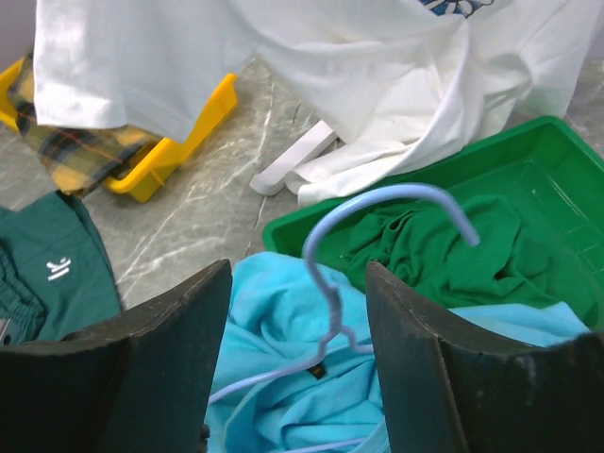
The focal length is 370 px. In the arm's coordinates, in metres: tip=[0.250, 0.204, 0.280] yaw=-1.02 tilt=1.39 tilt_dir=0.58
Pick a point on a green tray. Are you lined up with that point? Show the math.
Green tray: pixel (538, 164)
Where the gripper would land if lowered straight down: (334, 347)
Gap right in the image ~ 0.255 m
Gap up in the image ~ 0.237 m
Image right, in the arm's axes = (cos(yaw), sin(yaw)) = (cos(-1.02), sin(-1.02)) = (0.523, -0.852)
Image up, in the arm's axes = (-sin(yaw), cos(yaw)) = (0.852, 0.523)
Move = gap right * image right + gap up * image up = 0.255 * (0.523, -0.852) + 0.237 * (0.852, 0.523) = (0.335, -0.093) m
Goal = tip + move = (0.250, 0.204) + (0.335, -0.093) = (0.585, 0.111) m
Length of the move = sqrt(0.335**2 + (-0.093)**2) = 0.348 m
Lined up (within 0.02 m)? 0.348 >= 0.02, so no
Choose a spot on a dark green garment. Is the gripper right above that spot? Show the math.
Dark green garment: pixel (512, 268)
Where the gripper would land if lowered straight down: (334, 347)
Gap right in the image ~ 0.150 m
Gap up in the image ~ 0.061 m
Image right, in the arm's axes = (cos(yaw), sin(yaw)) = (cos(-1.02), sin(-1.02)) = (0.523, -0.852)
Image up, in the arm's axes = (-sin(yaw), cos(yaw)) = (0.852, 0.523)
Move = gap right * image right + gap up * image up = 0.150 * (0.523, -0.852) + 0.061 * (0.852, 0.523) = (0.130, -0.096) m
Goal = tip + move = (0.250, 0.204) + (0.130, -0.096) = (0.380, 0.108) m
Length of the move = sqrt(0.130**2 + (-0.096)**2) = 0.162 m
Lined up (within 0.02 m)? 0.162 >= 0.02, so no
